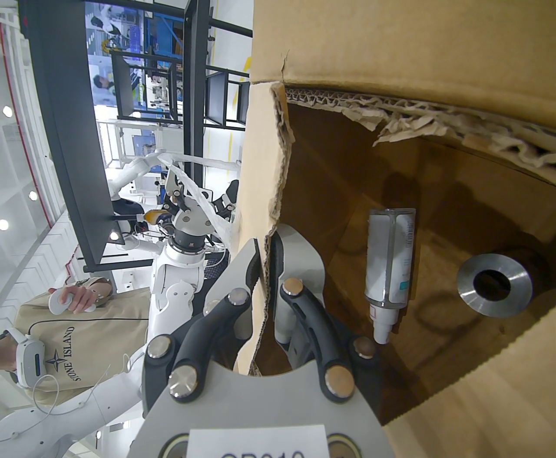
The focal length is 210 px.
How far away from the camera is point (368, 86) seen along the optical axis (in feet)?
0.227

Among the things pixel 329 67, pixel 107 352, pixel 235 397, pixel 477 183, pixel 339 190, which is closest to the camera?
pixel 235 397

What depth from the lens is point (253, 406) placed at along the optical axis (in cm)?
5.1

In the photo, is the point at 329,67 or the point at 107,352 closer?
the point at 329,67

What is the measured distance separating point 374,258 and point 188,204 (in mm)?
281

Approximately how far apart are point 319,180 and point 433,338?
7.24 inches

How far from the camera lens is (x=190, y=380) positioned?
53 millimetres

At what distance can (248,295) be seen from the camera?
0.081m

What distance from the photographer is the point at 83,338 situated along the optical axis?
2.145ft

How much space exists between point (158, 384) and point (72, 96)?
78.5cm

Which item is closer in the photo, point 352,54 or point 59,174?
point 352,54

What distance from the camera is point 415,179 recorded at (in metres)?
0.190

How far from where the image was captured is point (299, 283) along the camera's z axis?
8.2cm

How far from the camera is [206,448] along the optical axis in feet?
0.142

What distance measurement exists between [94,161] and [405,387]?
0.964 meters

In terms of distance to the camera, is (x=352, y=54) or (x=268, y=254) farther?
(x=268, y=254)

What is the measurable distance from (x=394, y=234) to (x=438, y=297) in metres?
0.072

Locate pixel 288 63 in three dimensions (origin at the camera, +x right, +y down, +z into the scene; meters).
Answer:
(0.005, -0.076, 0.095)

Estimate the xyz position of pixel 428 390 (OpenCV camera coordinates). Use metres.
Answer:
(0.147, 0.160, 0.193)

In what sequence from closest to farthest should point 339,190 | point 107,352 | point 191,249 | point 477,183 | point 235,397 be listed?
point 235,397 < point 477,183 < point 339,190 < point 191,249 < point 107,352

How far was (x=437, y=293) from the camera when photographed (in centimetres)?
18.7

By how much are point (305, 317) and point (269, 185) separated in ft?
0.192

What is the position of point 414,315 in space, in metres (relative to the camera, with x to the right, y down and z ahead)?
(0.138, 0.090, 0.207)
